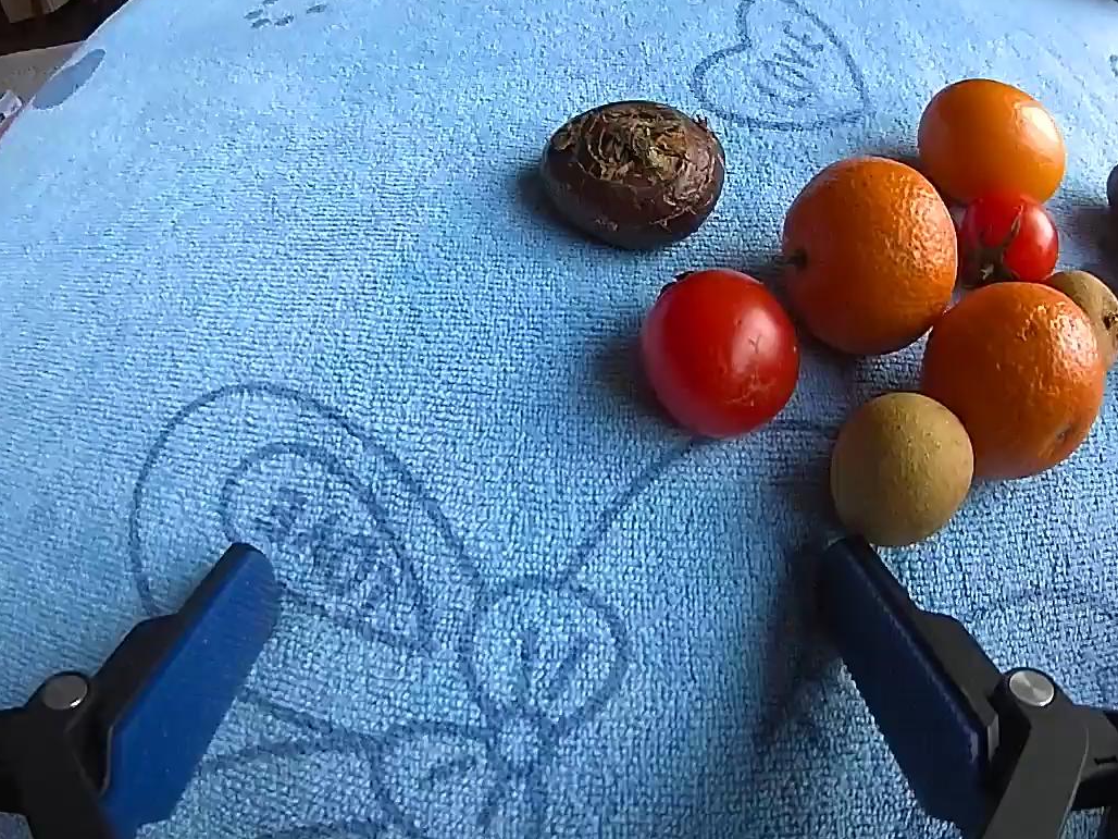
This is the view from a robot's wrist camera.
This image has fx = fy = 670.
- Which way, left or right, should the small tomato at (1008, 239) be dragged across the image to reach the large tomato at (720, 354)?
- left
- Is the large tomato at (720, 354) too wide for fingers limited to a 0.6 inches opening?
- yep
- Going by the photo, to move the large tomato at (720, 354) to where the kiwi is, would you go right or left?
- right
